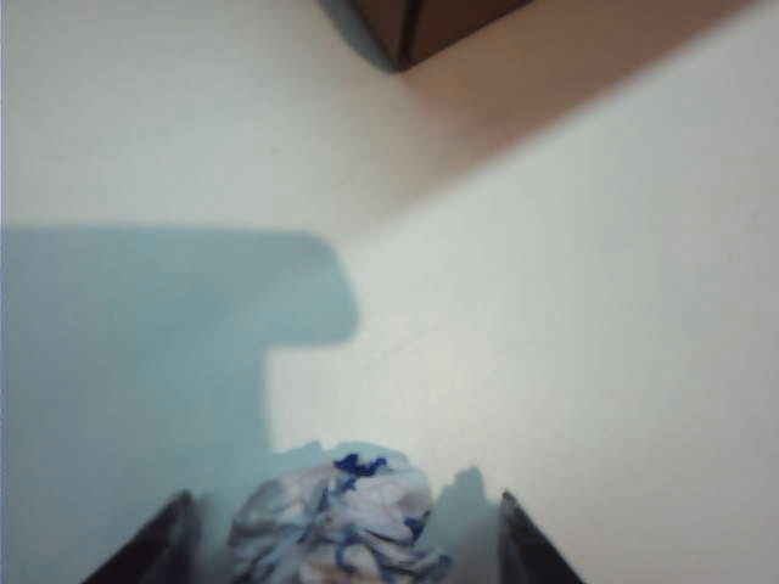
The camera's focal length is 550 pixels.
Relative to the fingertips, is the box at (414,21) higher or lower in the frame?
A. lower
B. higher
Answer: B
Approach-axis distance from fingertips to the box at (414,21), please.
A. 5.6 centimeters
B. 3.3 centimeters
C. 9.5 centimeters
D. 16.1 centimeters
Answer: A
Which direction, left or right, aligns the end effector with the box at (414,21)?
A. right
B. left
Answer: A
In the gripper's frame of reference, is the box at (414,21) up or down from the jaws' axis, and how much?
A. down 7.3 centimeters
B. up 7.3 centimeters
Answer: B
